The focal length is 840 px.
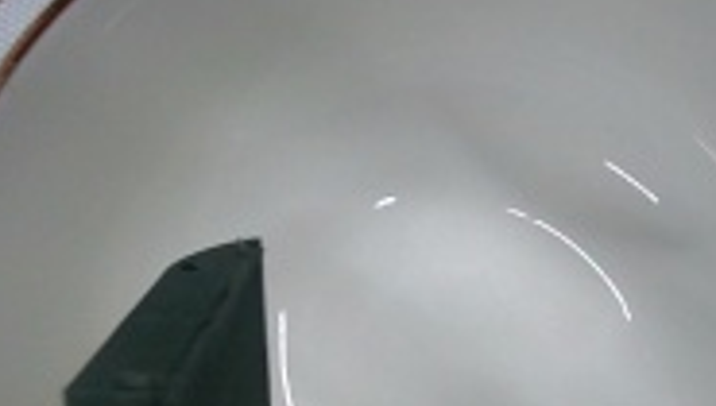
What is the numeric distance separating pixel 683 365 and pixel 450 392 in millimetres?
42

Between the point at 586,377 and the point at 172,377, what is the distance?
0.317 feet

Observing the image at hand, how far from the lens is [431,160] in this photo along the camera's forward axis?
15.3cm

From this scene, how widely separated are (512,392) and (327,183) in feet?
0.164

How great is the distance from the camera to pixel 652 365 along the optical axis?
0.478ft

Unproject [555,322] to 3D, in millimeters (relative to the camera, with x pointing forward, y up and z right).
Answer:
(151, -22, 36)

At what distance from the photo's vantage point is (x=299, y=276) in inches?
6.21

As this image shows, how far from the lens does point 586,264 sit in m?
0.154

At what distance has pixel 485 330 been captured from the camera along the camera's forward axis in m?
0.152

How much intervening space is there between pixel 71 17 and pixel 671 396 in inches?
4.41

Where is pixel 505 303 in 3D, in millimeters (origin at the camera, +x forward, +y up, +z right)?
(153, -19, 27)

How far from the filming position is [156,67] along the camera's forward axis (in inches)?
4.71

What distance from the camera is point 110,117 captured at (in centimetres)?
11.7

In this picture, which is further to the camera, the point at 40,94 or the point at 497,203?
the point at 497,203

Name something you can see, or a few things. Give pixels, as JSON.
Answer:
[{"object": "bowl", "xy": [462, 52]}]

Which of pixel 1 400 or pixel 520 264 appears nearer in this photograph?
pixel 1 400

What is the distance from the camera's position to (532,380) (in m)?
0.147
